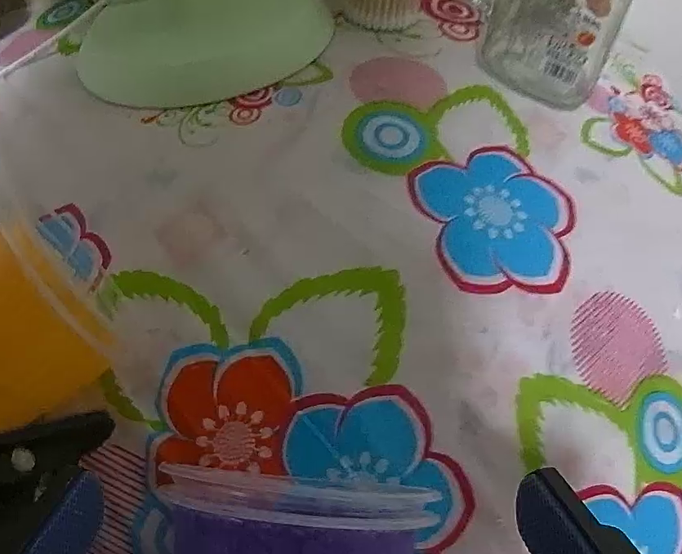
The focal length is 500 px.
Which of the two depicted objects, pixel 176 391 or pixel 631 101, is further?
pixel 631 101

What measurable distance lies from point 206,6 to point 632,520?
1.204 feet

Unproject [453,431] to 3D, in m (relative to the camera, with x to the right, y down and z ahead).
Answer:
(0.043, 0.057, 0.179)

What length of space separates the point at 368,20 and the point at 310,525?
322 mm

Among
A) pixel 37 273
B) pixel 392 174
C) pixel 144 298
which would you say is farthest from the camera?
pixel 392 174

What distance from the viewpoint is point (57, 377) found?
14.2 cm

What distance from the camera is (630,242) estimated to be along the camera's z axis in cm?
23.4

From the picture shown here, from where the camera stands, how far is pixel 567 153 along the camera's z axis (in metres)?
0.27

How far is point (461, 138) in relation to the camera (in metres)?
0.26

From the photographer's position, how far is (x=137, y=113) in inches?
10.49

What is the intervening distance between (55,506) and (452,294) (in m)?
0.17

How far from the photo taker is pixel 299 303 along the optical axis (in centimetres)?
20.5

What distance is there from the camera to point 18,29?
337 millimetres

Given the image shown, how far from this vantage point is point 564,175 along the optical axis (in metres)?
0.26

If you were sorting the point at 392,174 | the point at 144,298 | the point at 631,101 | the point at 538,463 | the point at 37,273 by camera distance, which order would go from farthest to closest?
the point at 631,101, the point at 392,174, the point at 144,298, the point at 538,463, the point at 37,273

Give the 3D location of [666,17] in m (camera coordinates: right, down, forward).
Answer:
(0.298, -0.244, 0.343)

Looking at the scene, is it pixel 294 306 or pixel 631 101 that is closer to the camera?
pixel 294 306

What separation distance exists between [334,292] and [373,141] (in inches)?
3.69

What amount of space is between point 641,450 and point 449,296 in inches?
4.27

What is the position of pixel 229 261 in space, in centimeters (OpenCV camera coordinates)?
(-4.8, -0.7, 21.4)

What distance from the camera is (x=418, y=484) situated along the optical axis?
16.8 centimetres

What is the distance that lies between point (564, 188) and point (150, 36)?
26.1 cm

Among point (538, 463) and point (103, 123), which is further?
point (103, 123)
